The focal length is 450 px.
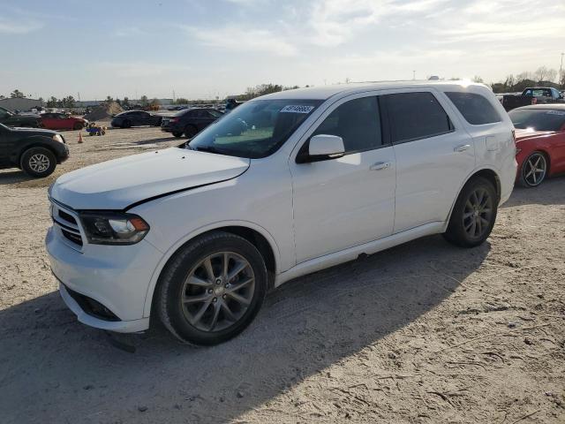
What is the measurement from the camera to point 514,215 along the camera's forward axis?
21.5 feet

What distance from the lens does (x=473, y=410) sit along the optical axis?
2619 millimetres

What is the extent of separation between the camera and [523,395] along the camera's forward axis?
2738 mm

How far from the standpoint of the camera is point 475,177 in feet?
16.2

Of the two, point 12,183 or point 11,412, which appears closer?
point 11,412

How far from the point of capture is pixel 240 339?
343 centimetres

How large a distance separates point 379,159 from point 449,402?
210cm

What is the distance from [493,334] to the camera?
341 centimetres

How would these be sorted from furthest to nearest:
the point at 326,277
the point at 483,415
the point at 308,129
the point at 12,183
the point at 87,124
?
the point at 87,124 > the point at 12,183 > the point at 326,277 > the point at 308,129 > the point at 483,415

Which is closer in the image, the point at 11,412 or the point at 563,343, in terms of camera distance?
the point at 11,412

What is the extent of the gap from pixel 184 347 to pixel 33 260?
9.06 ft

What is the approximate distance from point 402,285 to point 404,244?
3.93 ft

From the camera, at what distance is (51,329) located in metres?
3.66

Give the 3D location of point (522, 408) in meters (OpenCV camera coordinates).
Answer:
(1.39, 1.14, 2.63)

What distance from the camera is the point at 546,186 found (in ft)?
27.8

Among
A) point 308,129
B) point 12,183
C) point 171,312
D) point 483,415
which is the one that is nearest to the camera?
point 483,415

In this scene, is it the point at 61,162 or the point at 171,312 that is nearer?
the point at 171,312

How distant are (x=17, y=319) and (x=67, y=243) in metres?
1.10

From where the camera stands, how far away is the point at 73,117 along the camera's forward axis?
31828mm

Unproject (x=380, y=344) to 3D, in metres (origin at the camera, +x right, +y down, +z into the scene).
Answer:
(0.71, 0.97, 3.31)

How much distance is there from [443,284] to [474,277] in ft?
1.24

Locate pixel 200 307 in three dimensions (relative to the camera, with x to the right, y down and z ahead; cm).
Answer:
(-59, 69, 326)

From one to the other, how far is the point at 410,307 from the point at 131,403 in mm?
2323
